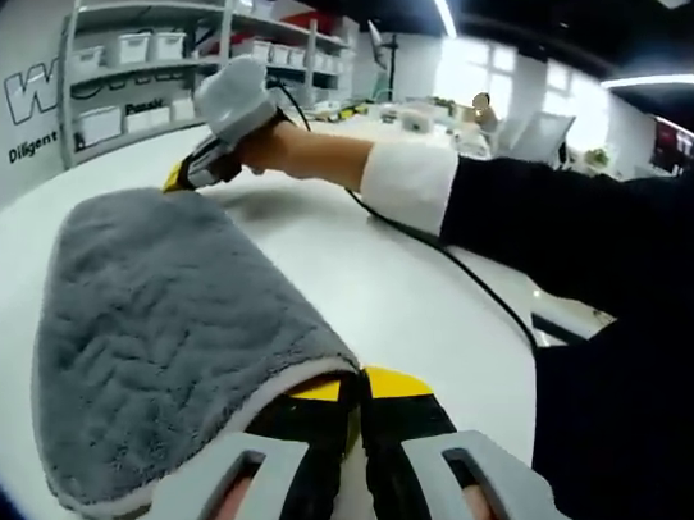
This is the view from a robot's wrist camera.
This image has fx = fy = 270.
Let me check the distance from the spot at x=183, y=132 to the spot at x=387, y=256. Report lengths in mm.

1097mm

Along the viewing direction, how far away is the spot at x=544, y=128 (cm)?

82.2cm

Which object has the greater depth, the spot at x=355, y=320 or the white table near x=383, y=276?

the white table near x=383, y=276

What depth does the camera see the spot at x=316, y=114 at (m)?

1.061m

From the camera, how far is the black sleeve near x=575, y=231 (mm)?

168mm

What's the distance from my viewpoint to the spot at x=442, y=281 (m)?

0.203m

